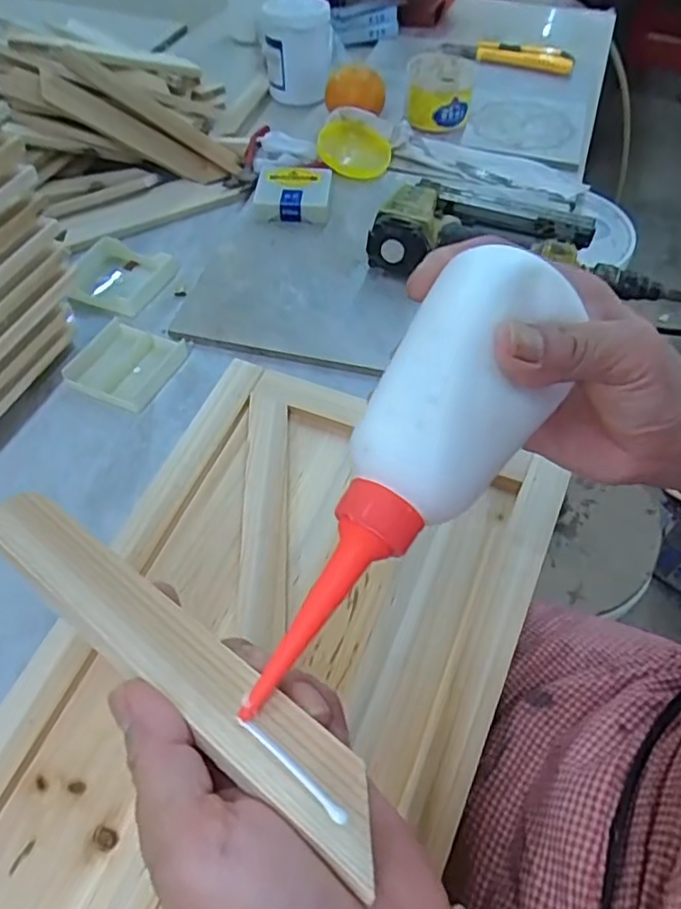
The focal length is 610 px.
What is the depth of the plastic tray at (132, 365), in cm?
47.8
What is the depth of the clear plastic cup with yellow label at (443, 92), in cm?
70.6
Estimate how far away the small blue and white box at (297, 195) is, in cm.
60.9
